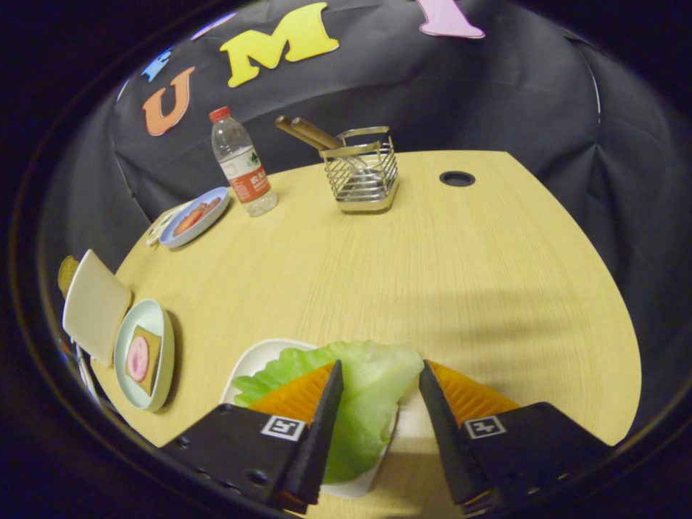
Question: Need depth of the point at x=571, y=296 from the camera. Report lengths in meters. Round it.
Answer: Close to 0.13m.

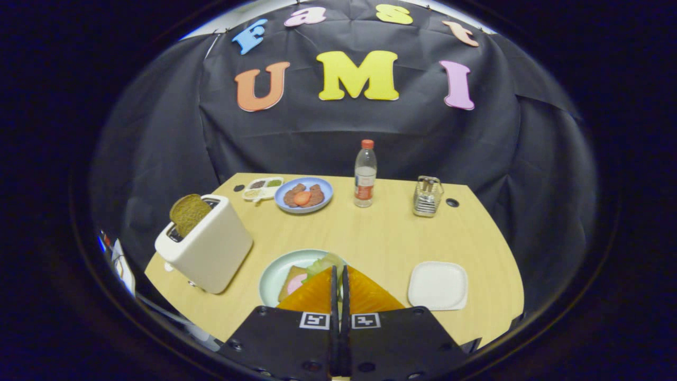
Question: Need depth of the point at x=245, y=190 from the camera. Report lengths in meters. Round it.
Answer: Close to 0.61m.

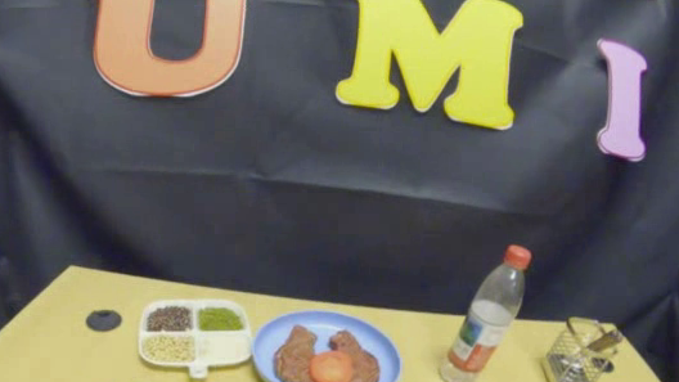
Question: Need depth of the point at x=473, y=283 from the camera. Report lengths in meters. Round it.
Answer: Close to 0.86m.

